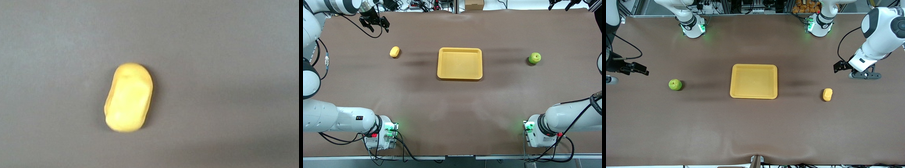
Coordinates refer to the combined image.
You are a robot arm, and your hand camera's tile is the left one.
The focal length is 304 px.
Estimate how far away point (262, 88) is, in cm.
42.6
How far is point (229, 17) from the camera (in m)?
0.409
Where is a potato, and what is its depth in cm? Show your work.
Position in the image: (128, 99)
Opposite edges: (119, 131), (139, 65)
Span in pixels = √((139 - 119)² + (131 - 65)²) = 69 px
Actual span ≈ 9.2 cm
Depth = focal length · actual span / span in pixels = 304 · 9.2 / 69 = 40.5 cm
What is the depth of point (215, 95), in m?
0.430
